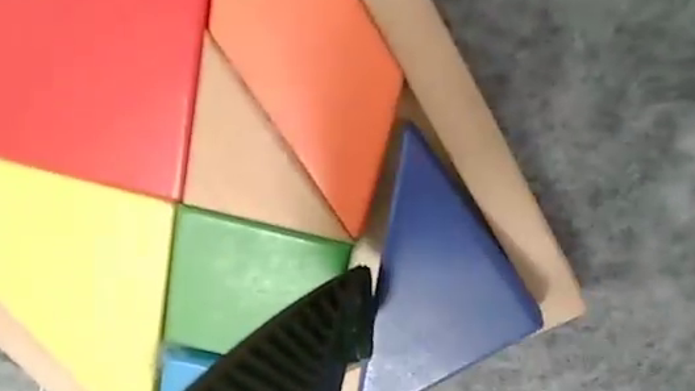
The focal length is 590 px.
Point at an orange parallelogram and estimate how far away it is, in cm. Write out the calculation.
Pixel: (299, 49)
Endpoints: (246, 83), (366, 13)
Apparent size = √((366 - 246)² + (83 - 13)²) = 139 px
True size ≈ 2.7 cm
Distance from the camera = focal length × true size / apparent size = 590 × 2.7 / 139 = 11.5 cm
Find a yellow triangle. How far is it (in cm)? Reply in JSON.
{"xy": [75, 273], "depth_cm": 12.9}
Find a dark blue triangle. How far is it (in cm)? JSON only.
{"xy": [437, 273], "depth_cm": 11.6}
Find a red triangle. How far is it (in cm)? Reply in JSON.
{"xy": [102, 23], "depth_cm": 10.7}
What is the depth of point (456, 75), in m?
0.109
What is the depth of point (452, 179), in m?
0.112
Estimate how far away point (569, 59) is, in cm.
11.4
